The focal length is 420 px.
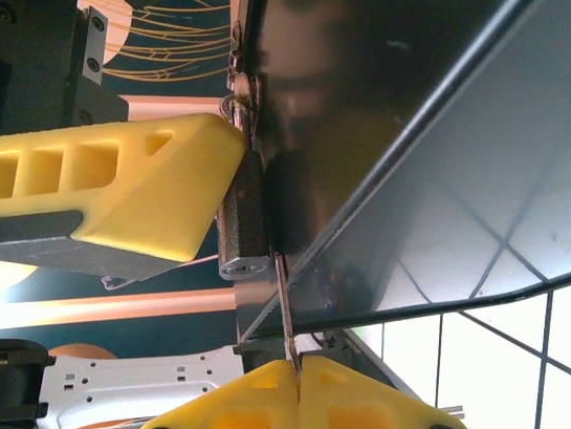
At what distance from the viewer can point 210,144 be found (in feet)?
0.300

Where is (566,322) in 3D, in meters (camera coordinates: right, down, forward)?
(0.153, 0.059, 0.221)

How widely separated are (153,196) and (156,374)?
0.384 m

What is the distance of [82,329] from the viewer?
72.6 cm

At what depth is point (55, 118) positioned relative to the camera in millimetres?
144

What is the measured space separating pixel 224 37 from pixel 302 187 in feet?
2.348

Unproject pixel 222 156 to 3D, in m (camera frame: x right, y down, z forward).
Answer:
(-0.014, -0.013, 0.096)

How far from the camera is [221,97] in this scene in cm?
73.8

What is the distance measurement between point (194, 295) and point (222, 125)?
71.4 cm

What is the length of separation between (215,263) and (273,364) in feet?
2.291

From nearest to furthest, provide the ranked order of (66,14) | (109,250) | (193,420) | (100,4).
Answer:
(193,420) → (109,250) → (66,14) → (100,4)

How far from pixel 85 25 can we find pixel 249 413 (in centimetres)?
16.7

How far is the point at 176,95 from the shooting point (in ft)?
2.366

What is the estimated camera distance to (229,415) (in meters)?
0.070

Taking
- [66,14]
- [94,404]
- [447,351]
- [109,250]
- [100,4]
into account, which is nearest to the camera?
[109,250]

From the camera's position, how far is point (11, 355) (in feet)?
1.264

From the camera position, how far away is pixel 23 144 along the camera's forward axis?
0.093m

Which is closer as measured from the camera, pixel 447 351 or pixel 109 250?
pixel 109 250

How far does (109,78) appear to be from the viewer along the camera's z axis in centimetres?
69.6

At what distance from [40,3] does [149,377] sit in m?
0.364

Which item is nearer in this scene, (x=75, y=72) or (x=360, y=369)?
(x=75, y=72)

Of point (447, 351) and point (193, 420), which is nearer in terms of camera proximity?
point (193, 420)

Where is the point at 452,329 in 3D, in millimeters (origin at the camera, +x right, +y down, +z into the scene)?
(131, 90, 320)
